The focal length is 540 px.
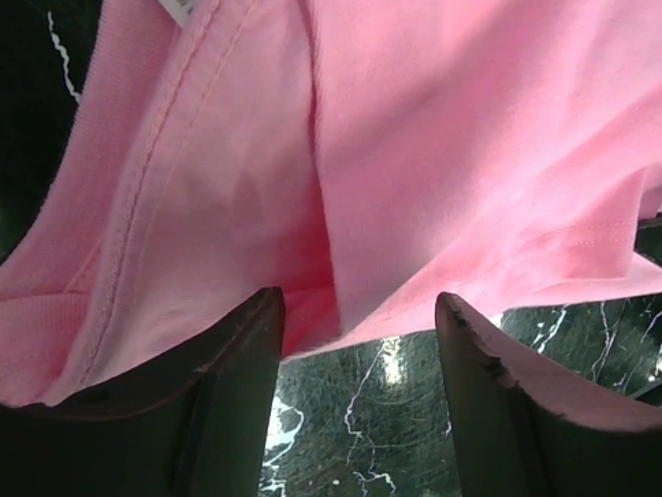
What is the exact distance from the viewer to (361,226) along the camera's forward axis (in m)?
0.14

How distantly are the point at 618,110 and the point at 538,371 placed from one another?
114mm

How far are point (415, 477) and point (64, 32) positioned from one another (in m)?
0.25

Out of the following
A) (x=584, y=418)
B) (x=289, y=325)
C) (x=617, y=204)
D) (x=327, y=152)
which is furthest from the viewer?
(x=617, y=204)

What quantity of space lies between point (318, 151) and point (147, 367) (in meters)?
0.07

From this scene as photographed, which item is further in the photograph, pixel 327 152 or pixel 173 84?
pixel 327 152

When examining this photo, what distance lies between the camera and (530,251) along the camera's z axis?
0.642 feet

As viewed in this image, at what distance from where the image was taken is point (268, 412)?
132 mm

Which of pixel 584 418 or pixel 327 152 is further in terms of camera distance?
pixel 327 152

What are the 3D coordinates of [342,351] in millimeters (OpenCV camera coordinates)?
(5, 38, 197)

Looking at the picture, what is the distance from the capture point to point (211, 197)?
0.422 ft

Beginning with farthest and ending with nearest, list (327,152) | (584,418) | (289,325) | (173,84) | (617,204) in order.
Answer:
(617,204)
(289,325)
(327,152)
(173,84)
(584,418)

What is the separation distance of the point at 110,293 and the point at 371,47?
82 millimetres

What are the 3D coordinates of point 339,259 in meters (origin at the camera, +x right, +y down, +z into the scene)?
(0.003, 0.003, 0.143)

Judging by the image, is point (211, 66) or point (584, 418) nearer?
point (584, 418)

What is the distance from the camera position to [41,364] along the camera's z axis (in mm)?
129

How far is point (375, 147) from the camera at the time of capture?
0.454ft

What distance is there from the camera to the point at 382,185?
0.14 metres

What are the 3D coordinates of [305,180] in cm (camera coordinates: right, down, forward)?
(-0.6, -1.8, 13.9)

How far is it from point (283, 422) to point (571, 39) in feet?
0.53

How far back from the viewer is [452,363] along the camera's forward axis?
127 mm

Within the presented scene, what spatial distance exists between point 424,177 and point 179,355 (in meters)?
0.08

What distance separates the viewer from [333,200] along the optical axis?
13.9 cm
